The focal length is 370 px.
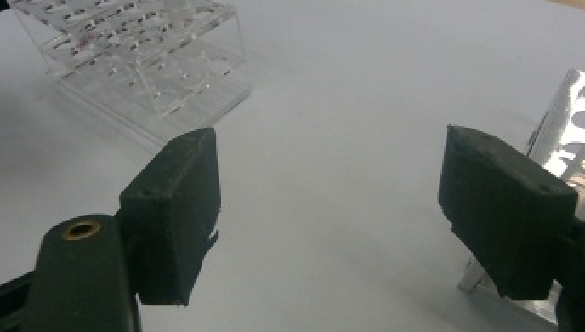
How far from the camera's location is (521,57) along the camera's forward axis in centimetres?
30.9

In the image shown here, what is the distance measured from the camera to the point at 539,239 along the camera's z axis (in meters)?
0.071

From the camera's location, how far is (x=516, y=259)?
0.074 metres

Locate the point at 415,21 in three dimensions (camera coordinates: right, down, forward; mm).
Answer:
(121, -142, 355)

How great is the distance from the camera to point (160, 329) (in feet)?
0.604

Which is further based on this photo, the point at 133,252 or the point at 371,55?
the point at 371,55

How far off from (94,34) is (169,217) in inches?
8.51

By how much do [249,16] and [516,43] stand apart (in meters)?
0.256

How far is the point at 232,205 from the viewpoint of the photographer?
0.751 ft

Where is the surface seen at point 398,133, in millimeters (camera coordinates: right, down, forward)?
(75, -23, 259)

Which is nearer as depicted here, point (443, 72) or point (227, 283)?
point (227, 283)

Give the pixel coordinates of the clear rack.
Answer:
[135, 43]

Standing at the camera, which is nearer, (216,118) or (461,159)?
(461,159)

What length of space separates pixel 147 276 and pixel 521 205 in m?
0.076

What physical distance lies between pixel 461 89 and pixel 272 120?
15.1cm

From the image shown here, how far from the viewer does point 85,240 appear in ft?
0.216

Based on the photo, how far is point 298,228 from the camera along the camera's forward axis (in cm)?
21.5

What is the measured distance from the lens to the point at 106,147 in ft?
0.876
